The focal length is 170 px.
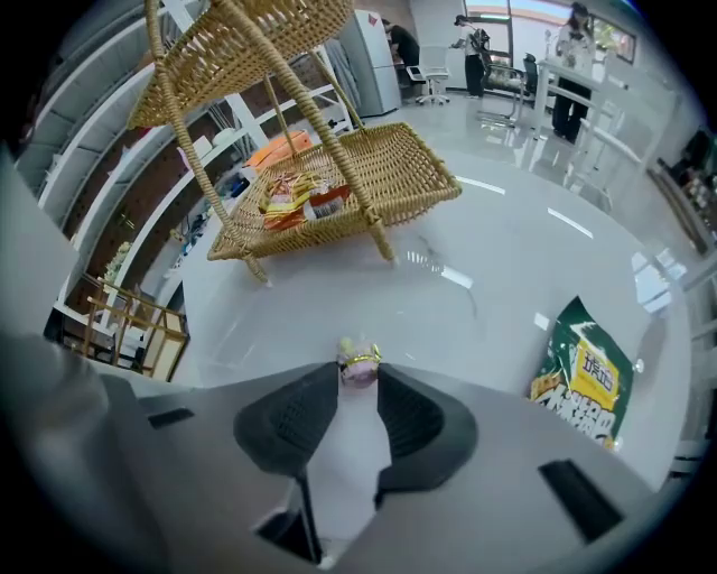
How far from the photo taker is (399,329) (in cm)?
12.8

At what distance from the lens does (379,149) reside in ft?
0.73

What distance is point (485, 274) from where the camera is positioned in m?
0.13

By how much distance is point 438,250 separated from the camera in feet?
0.49

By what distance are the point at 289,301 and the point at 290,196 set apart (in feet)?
0.34

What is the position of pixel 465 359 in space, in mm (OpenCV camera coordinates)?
(76, 56, 105)

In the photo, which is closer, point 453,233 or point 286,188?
point 286,188

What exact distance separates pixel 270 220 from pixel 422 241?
138 millimetres

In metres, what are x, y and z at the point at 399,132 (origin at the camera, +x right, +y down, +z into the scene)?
(0.059, -0.225, 0.201)

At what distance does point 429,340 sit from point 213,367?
254 mm

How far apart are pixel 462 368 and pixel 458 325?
0.03 metres

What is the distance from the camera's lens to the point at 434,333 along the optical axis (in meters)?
0.12

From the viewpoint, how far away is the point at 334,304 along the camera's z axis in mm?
154

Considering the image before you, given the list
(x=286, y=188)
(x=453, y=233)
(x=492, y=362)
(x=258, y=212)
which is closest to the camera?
(x=492, y=362)

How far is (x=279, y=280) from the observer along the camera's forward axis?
0.19 meters

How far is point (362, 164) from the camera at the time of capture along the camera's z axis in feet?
0.71

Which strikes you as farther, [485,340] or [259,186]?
[259,186]
